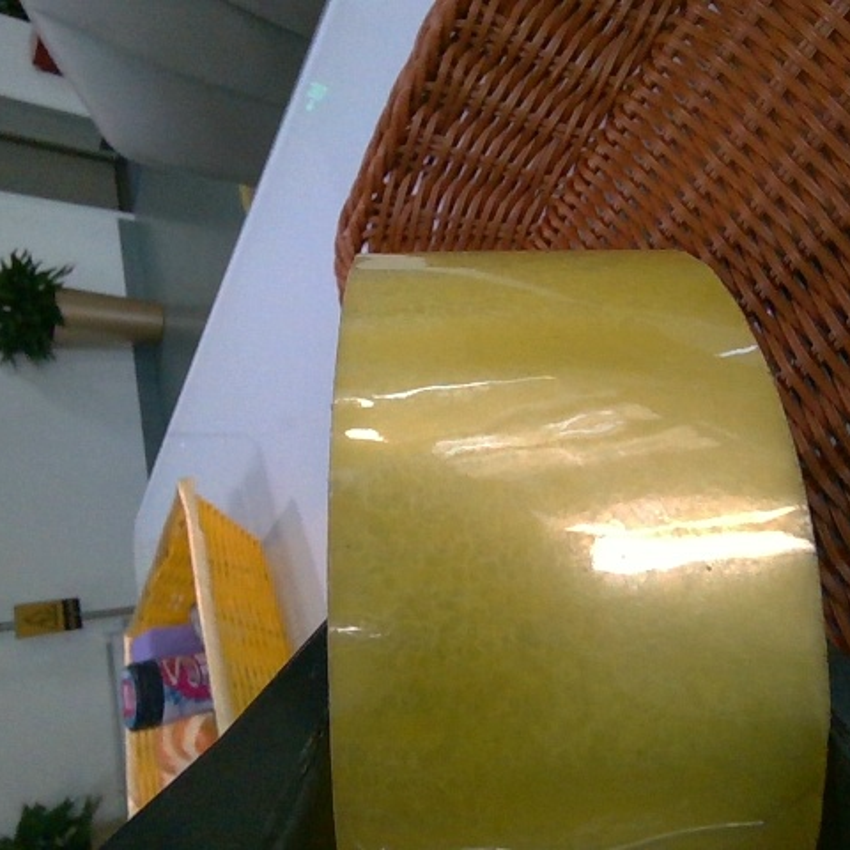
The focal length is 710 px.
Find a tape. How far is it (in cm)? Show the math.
Position in the image: (579, 638)
Opposite edges: (330, 550), (813, 550)
Apparent span = 813 - 330 = 483 px
Real span ≈ 4.9 cm
Distance from the camera = focal length × real span / apparent span = 710 × 4.9 / 483 = 7.2 cm
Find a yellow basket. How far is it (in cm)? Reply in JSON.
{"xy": [209, 565], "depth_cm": 44.4}
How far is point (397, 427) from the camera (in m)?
0.072
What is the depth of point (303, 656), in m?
0.078
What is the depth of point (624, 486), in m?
0.072
